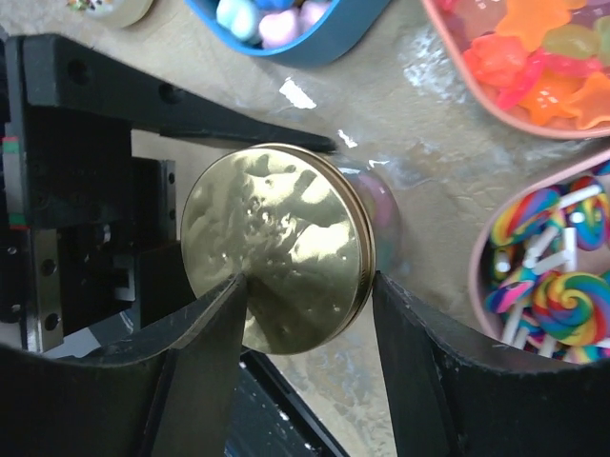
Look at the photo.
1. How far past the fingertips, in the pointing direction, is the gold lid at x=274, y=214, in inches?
0.4 in
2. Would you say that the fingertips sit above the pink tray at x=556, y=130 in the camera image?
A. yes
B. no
B. no
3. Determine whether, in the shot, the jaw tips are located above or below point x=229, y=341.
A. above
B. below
A. above
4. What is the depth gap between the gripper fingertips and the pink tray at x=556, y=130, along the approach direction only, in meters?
0.015 m
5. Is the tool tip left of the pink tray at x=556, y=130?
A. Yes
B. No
A. Yes
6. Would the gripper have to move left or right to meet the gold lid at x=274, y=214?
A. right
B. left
B. left
